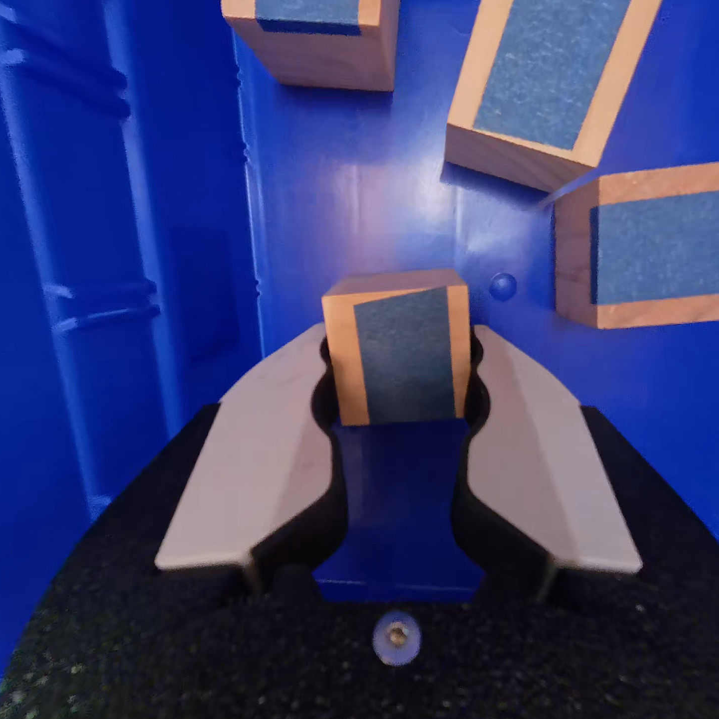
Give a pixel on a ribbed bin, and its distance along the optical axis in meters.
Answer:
[76,247], 0.090 meters

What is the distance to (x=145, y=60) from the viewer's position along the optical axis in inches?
4.08

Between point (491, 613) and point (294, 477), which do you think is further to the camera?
point (294, 477)

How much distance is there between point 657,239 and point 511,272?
0.160 feet

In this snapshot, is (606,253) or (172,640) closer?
(172,640)

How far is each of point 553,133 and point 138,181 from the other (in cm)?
10.1

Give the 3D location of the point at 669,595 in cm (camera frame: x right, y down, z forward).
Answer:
(4.4, 3.3, 5.2)

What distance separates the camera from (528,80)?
0.092 m

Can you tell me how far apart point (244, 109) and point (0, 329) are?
10.6 cm

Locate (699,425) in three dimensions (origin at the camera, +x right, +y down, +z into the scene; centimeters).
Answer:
(12.8, 2.5, 13.6)

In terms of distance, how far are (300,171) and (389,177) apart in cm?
3.2

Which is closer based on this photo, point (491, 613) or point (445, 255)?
point (491, 613)

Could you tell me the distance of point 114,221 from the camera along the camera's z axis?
0.098 meters

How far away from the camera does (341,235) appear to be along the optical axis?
147mm

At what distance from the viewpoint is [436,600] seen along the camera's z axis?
0.567ft

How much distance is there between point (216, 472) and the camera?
0.256 ft

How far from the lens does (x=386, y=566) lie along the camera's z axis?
176mm

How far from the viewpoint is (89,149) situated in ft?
0.303
